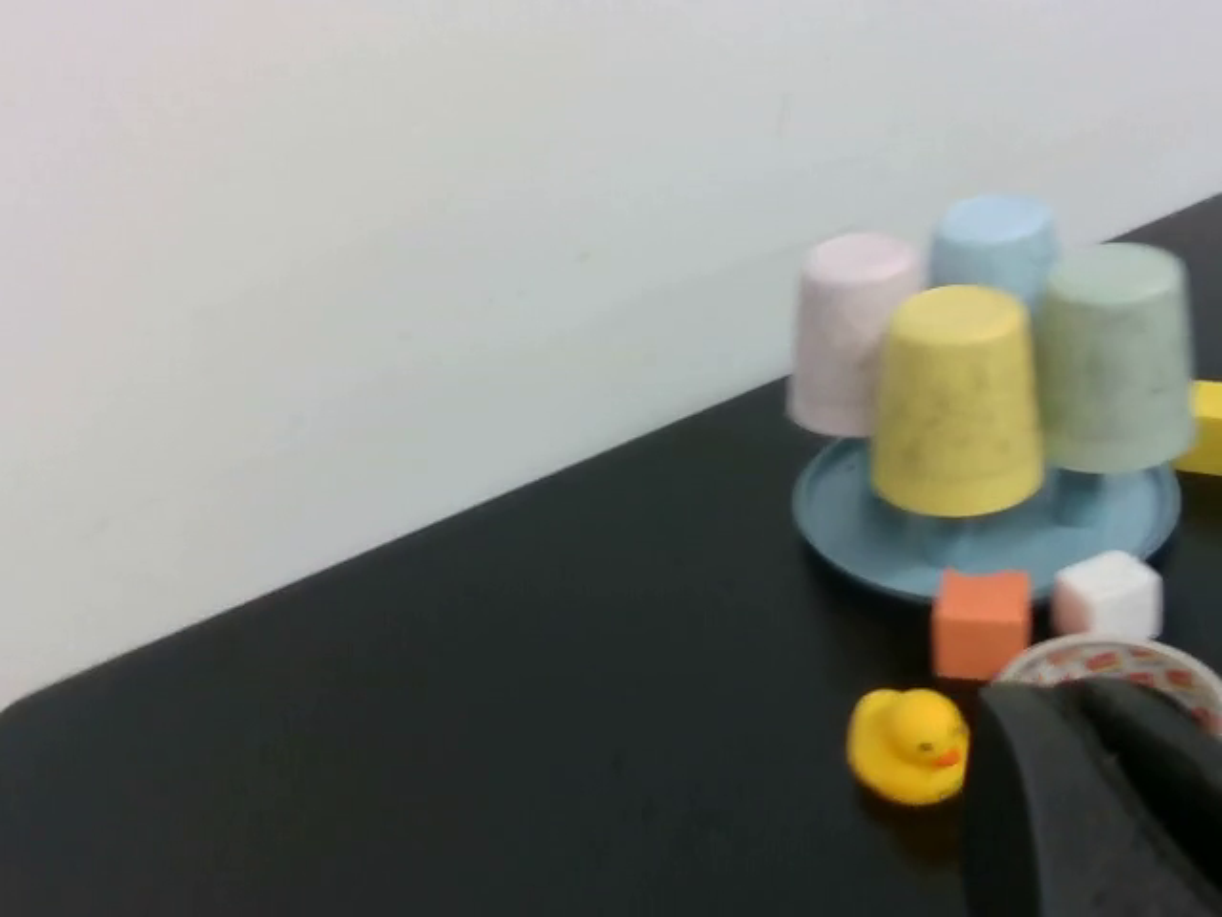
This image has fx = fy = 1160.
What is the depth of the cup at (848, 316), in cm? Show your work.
Actual size ≈ 10.8 cm
Endpoints: (809, 429), (878, 233)
Size in pixels = √((878 − 809)² + (429 − 233)²) = 208 px
Distance = focal length × actual size / size in pixels = 1160 × 10.8 / 208 = 60.2 cm
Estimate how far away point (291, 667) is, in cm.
60.8
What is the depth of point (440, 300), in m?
0.656
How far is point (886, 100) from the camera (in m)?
0.740
